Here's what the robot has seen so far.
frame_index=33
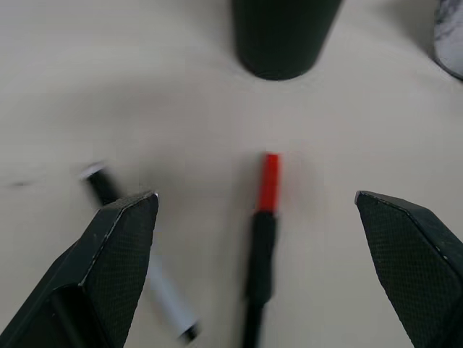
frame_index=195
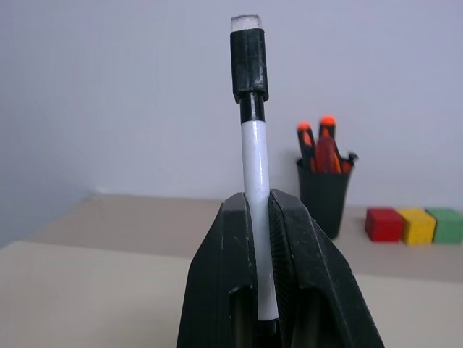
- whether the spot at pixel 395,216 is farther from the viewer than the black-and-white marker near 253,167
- yes
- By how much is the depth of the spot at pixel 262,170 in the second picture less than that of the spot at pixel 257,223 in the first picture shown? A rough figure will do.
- 52 millimetres
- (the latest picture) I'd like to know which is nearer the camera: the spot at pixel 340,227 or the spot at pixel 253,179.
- the spot at pixel 253,179
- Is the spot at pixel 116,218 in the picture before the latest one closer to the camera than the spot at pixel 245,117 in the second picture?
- yes
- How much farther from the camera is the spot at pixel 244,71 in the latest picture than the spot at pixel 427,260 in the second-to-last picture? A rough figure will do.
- 41 millimetres
